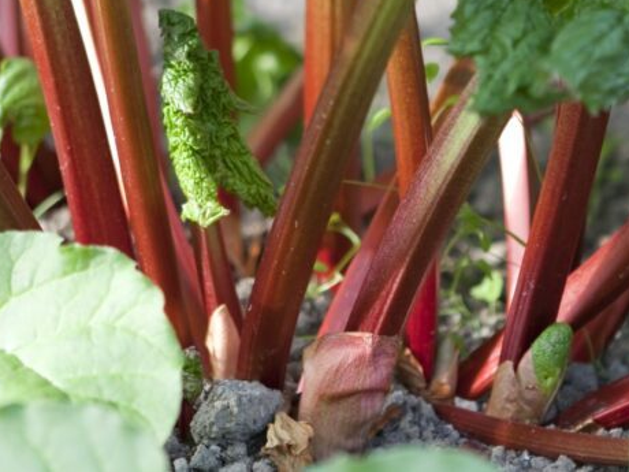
- depth from camera for the rock seen at x=234, y=412
A) 0.194 metres
B) 1.082 metres
C) 0.344 metres
D) 0.610 metres
- B
- Range to the dark green leaf seen at x=205, y=127?
A) 1.501 metres
B) 1.069 metres
C) 2.107 metres
- B
- Which is nearer to the camera, would you say: point x=259, y=59 or point x=21, y=338?
A) point x=21, y=338
B) point x=259, y=59
- A
- Along the viewing direction, how far away is point x=22, y=323?
A) 0.100 metres
B) 1.017 metres
C) 0.217 metres
D) 0.469 metres
- B
- What depth would a depth sensor at the camera report for point x=54, y=289?
A) 1.937 metres
B) 1.016 metres
C) 3.693 metres
- B
- Roughly how far is point x=22, y=323 from the dark green leaf seen at x=205, y=127 in the actual scene?
A) 0.124 metres
B) 0.214 metres
- A
